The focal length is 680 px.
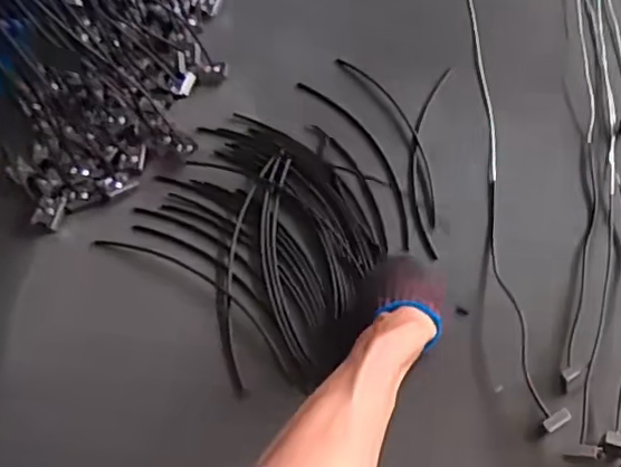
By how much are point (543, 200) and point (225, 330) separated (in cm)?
36.5

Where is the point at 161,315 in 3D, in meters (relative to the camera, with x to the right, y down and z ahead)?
(-0.137, 0.085, 0.719)

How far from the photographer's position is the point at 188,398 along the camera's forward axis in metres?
0.682

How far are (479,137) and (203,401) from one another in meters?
0.418

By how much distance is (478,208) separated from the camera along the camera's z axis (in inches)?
28.84

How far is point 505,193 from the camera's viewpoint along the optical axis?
2.421 feet

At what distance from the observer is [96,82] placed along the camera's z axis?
2.871 ft

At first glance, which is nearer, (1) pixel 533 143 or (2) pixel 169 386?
(2) pixel 169 386

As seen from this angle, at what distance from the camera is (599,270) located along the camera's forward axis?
653 millimetres

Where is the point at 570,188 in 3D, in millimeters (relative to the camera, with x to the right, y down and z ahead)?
(291, -52, 724)

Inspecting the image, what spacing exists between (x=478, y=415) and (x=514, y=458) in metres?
0.053

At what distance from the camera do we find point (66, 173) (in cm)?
84.3

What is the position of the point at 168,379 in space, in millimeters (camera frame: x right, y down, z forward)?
(-127, 141, 685)

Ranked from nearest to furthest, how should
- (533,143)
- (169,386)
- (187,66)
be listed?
(169,386) < (533,143) < (187,66)

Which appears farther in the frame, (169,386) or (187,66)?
(187,66)

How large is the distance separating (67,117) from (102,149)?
0.183 ft

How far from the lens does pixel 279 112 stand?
855 millimetres

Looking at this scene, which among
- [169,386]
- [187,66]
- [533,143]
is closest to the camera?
[169,386]

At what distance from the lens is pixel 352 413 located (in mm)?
457

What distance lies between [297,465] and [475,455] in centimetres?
24.5

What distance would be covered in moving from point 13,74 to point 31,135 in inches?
2.65

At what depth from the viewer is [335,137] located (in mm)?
821
